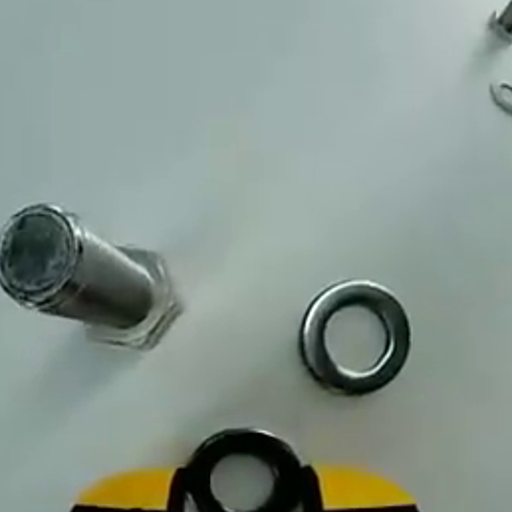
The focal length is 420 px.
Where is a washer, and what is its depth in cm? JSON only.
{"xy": [340, 296], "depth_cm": 13.1}
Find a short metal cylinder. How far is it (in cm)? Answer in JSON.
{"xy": [58, 268], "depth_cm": 6.9}
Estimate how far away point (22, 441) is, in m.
0.13
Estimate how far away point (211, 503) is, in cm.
12.1
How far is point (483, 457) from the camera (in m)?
0.12
